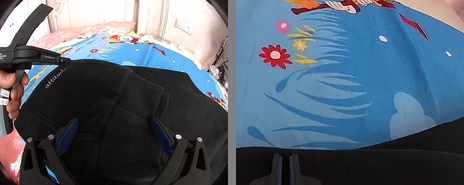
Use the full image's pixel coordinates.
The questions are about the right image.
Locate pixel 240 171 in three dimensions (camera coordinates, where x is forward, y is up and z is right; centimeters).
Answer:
(10.3, -4.5, -5.9)

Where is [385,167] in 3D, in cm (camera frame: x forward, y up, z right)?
(12.2, -4.4, 2.3)

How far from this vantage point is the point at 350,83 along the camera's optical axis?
0.722 ft

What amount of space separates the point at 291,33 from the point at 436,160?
8.16 inches

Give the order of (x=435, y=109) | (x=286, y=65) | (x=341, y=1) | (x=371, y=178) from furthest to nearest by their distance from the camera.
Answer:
(x=341, y=1), (x=435, y=109), (x=286, y=65), (x=371, y=178)

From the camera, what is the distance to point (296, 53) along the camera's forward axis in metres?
0.225

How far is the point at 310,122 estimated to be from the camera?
0.178 m

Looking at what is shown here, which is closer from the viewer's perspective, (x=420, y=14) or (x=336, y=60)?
(x=336, y=60)

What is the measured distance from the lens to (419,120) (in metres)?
0.226

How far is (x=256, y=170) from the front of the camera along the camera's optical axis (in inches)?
4.10

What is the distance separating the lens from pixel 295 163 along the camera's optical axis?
0.100m

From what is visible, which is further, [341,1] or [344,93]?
[341,1]

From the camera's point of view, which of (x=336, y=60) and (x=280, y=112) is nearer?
(x=280, y=112)

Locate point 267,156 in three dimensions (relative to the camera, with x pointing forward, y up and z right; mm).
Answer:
(111, -37, -46)

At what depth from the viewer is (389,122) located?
208mm

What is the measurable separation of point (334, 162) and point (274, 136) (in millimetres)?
66

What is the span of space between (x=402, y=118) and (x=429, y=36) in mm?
227

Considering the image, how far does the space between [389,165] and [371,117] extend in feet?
0.272

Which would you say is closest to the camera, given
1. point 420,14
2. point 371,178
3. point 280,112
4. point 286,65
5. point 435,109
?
point 371,178

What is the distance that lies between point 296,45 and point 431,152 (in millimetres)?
178

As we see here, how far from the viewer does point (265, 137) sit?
0.156 m

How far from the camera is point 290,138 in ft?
0.535

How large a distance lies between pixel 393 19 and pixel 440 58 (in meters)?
0.101
